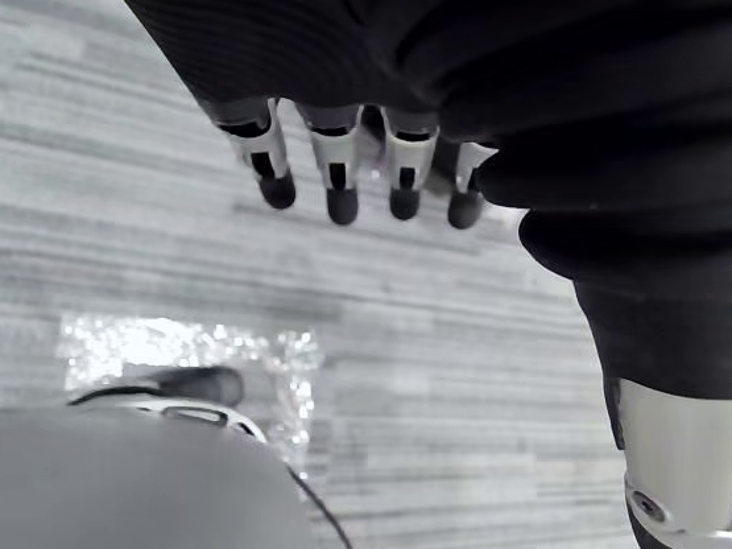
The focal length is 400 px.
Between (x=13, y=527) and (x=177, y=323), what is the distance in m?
0.430

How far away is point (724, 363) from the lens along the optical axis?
0.203ft

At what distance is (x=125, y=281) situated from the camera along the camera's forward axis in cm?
52.8

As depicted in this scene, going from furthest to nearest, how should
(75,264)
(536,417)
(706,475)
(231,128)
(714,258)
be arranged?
(536,417), (75,264), (231,128), (706,475), (714,258)

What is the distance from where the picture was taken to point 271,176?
16.7cm

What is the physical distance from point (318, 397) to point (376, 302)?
0.546 feet

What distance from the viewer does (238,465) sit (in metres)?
0.193

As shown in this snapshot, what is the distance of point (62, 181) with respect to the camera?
0.526 meters

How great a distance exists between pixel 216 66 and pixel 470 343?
2.071 feet

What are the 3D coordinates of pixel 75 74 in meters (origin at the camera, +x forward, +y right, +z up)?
(0.549, -0.386, 0.265)

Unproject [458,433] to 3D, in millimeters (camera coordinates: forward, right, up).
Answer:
(635, 150, -259)

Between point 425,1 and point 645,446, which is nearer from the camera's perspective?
point 425,1

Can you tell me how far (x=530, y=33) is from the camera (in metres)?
0.048

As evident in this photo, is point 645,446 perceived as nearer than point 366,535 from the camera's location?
Yes

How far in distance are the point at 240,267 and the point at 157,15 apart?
0.517m

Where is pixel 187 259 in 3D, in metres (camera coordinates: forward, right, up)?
(0.553, -0.243, 0.020)

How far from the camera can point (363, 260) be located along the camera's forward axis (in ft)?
2.062

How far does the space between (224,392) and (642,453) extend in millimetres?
515

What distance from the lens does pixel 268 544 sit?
155 mm

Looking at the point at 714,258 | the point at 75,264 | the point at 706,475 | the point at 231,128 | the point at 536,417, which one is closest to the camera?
the point at 714,258

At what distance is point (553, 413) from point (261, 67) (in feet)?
2.497

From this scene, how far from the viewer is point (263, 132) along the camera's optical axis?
13.9cm

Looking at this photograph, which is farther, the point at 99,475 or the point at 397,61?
the point at 99,475
